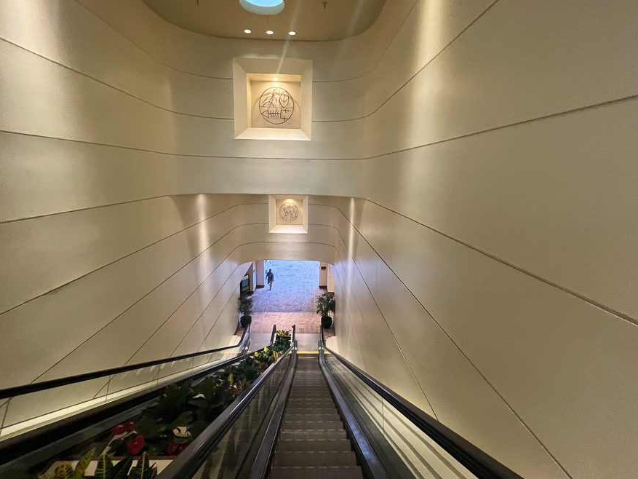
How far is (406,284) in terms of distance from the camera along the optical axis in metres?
2.89

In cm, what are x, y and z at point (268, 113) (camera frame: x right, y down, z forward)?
(-101, -249, 619)

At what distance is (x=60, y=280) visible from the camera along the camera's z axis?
280 cm

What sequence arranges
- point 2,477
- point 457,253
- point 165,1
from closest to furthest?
point 2,477 < point 457,253 < point 165,1

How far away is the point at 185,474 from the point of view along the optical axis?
3.18ft

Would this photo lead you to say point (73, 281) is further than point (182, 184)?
No

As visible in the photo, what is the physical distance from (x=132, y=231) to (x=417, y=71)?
3.74 m

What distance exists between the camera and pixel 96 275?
3303 mm

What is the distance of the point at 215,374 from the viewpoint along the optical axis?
4.10 metres

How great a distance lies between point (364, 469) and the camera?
1802 millimetres

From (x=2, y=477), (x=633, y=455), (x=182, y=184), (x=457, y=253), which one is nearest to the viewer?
(x=633, y=455)

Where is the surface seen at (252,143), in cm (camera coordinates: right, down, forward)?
(-125, -179, 586)

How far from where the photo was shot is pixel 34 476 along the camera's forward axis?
4.34 ft

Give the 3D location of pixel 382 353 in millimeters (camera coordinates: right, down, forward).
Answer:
(802, 1446, 4030)

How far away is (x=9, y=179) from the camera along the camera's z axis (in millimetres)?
2309

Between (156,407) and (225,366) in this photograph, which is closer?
(156,407)

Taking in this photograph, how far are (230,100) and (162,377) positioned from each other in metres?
4.55

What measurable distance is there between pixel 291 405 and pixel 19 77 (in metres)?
4.05

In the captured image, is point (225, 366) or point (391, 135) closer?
point (391, 135)

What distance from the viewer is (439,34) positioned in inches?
87.4

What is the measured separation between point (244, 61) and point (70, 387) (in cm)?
540

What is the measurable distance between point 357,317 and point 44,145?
5.35m

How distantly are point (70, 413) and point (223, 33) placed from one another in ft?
18.5
